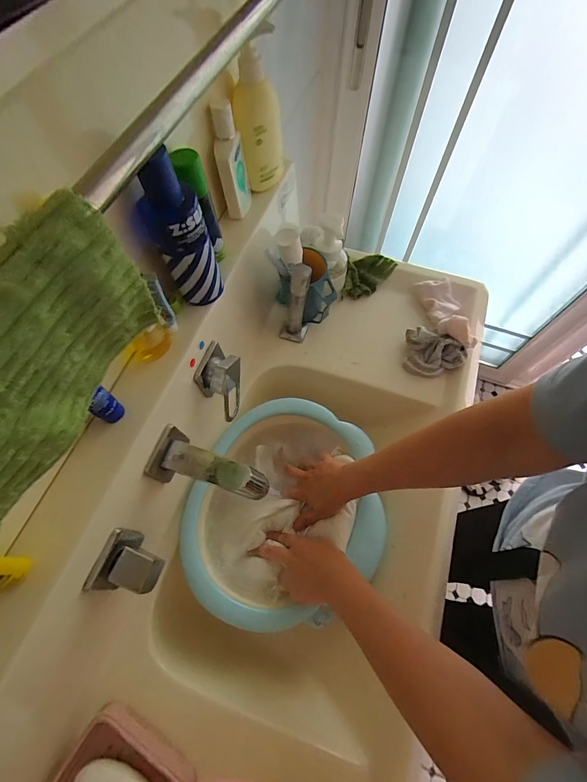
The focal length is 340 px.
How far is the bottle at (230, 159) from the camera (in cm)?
43.4
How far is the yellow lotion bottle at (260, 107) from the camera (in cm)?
44.8
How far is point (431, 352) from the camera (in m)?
0.535
